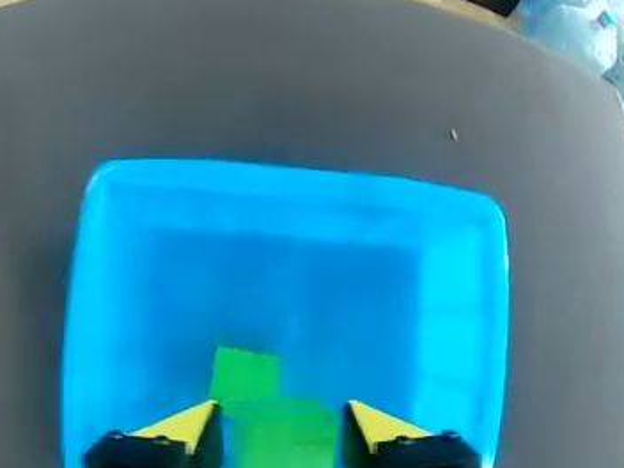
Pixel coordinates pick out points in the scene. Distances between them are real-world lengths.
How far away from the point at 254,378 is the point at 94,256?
9.4 centimetres

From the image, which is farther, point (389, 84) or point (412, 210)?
point (389, 84)

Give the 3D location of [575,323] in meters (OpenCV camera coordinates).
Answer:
(0.186, 0.057, 0.211)

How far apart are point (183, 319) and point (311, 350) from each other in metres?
0.069

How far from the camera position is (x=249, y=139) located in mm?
215

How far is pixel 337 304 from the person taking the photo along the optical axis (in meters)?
0.195

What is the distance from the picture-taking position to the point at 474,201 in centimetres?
14.1

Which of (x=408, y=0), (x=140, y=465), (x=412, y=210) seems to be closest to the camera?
(x=140, y=465)

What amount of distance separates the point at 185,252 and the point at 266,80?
120mm

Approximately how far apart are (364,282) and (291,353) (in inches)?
2.12

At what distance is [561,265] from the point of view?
21.9cm

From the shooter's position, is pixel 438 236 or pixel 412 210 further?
pixel 438 236

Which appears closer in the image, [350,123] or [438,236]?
[438,236]

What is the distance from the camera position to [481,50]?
0.829 ft

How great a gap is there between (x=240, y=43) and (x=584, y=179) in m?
0.276

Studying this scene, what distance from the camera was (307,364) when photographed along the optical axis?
18.7cm

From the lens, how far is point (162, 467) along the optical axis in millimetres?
70

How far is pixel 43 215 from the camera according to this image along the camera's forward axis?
19.3 centimetres

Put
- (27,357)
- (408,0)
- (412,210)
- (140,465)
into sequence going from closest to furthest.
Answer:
1. (140,465)
2. (412,210)
3. (27,357)
4. (408,0)

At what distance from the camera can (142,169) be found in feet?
0.427

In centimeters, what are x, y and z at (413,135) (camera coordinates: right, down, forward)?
(6.4, -6.3, 22.6)

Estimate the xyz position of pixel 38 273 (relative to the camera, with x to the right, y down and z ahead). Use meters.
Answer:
(-0.167, 0.020, 0.184)

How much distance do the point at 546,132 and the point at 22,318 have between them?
1.276 feet
